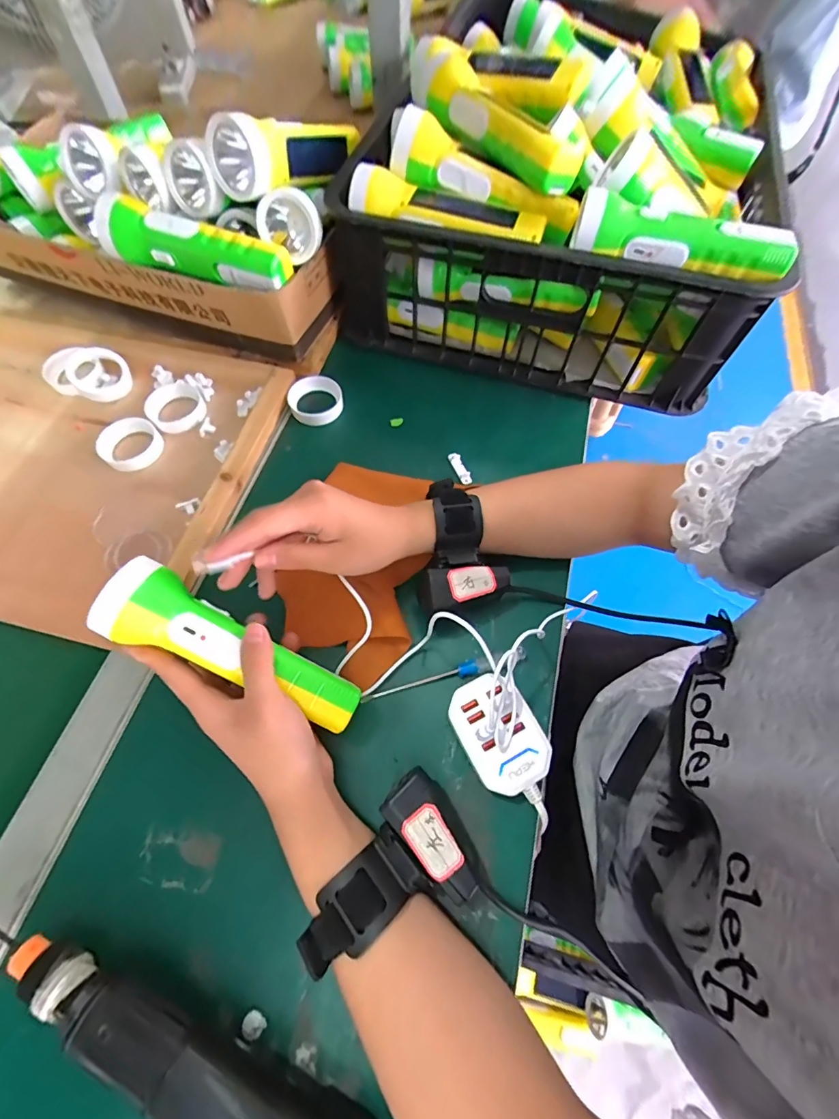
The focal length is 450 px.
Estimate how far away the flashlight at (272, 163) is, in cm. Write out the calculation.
Edge pixels: (204, 133), (352, 150)
Actual span ≈ 13.4 cm
Span in pixels = sqrt((352 - 204)^2 + (150 - 133)^2) = 149 px
Distance = focal length * actual span / span in pixels = 450 * 13.4 / 149 = 40.5 cm
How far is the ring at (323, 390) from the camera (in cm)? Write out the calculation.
Edge pixels: (286, 400), (343, 400)
Actual span ≈ 5.9 cm
Span in pixels = 343 - 286 = 57 px
Distance = focal length * actual span / span in pixels = 450 * 5.9 / 57 = 46.6 cm
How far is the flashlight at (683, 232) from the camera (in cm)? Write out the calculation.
Edge pixels: (578, 216), (793, 265)
Actual span ≈ 17.5 cm
Span in pixels = sqrt((793 - 578)^2 + (265 - 216)^2) = 221 px
Distance = focal length * actual span / span in pixels = 450 * 17.5 / 221 = 35.6 cm
